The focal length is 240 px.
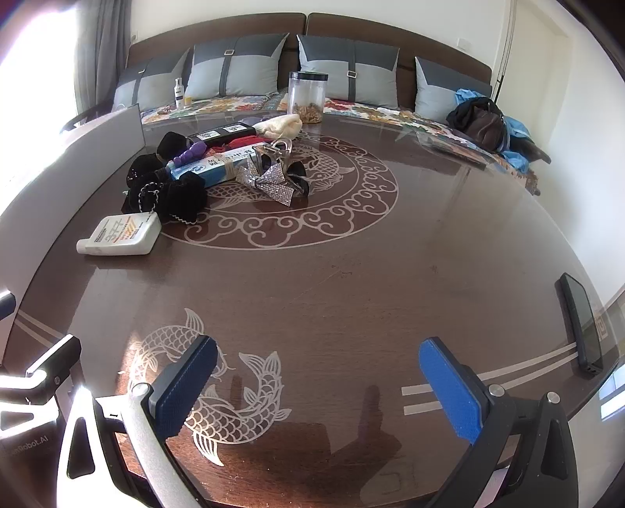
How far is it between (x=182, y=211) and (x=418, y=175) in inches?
13.35

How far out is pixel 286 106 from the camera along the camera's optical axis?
0.849m

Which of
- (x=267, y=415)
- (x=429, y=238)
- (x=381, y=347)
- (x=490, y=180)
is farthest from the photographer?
(x=490, y=180)

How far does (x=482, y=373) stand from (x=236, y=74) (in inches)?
57.70

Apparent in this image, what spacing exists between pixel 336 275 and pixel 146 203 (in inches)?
7.87

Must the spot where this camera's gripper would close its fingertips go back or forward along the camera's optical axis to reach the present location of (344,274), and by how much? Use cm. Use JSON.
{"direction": "forward", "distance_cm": 6.5}

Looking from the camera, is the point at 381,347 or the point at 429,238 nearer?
the point at 381,347

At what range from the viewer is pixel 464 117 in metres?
0.933

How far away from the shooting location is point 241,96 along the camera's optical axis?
3.267 ft

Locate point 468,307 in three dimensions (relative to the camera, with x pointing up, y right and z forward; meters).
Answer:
(-0.035, 0.136, 0.183)

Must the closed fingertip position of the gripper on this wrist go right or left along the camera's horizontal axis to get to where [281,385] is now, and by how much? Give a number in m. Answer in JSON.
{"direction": "left", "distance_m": 0.022}

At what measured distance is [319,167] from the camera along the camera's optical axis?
0.313 metres

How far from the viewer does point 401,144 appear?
1.450 feet

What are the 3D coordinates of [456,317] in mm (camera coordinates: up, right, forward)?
(-41, 118, 175)

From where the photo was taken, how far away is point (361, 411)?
0.411 ft

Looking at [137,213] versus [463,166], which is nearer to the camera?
[137,213]

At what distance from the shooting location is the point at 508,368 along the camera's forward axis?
0.144 m

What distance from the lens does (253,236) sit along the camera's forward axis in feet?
0.694

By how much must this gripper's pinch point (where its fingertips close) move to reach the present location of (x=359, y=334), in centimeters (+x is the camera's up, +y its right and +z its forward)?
(-0.9, 2.9, 3.1)

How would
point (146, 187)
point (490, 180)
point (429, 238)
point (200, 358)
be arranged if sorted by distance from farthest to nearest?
point (490, 180), point (429, 238), point (146, 187), point (200, 358)

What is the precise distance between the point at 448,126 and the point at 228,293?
150.7cm

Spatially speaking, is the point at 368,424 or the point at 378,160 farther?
the point at 378,160

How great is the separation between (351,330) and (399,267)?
0.079 meters

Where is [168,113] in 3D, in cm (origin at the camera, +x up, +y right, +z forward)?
(76.0, -72.3, 82.9)

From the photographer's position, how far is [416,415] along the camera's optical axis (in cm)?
12.4

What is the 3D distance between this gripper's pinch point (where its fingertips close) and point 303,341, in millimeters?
29

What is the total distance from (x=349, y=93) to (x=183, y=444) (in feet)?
4.594
